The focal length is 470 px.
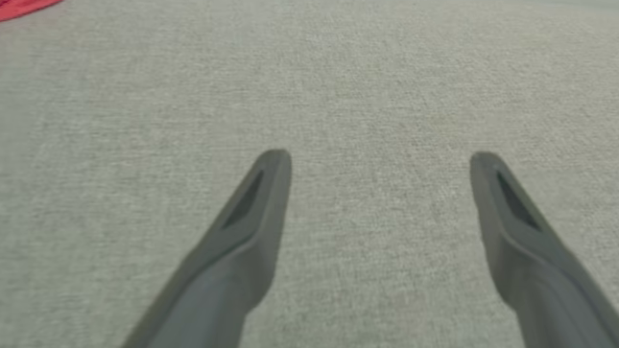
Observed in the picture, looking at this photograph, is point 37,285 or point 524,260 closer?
point 524,260

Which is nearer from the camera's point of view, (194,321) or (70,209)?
(194,321)

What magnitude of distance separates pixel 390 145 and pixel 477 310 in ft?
0.26

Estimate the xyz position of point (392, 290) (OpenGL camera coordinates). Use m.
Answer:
(0.026, -0.037, -0.151)

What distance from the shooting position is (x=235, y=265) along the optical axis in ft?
0.26

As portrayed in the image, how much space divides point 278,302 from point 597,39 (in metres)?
0.30

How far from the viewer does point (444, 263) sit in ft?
0.52

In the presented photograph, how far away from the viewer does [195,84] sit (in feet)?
0.73

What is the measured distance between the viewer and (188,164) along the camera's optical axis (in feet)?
0.61

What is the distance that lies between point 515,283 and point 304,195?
0.353 feet

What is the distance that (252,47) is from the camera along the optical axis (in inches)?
9.93

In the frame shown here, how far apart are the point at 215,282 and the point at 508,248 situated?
0.156 ft

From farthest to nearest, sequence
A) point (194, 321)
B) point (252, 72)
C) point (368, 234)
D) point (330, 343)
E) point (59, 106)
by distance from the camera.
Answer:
point (252, 72)
point (59, 106)
point (368, 234)
point (330, 343)
point (194, 321)

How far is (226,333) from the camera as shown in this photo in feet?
0.25

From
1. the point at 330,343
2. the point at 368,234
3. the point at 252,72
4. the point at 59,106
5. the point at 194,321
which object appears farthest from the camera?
the point at 252,72

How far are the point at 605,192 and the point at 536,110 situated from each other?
0.189 feet

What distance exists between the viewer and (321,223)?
0.17 meters

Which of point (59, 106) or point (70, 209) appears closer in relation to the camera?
point (70, 209)

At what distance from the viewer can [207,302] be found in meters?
0.07

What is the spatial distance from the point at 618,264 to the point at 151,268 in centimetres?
16.0

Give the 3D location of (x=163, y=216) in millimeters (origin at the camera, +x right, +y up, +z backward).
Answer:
(-48, -14, -169)

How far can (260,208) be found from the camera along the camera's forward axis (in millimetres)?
89

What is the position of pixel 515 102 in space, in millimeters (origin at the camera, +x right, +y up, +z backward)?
(106, 37, -228)
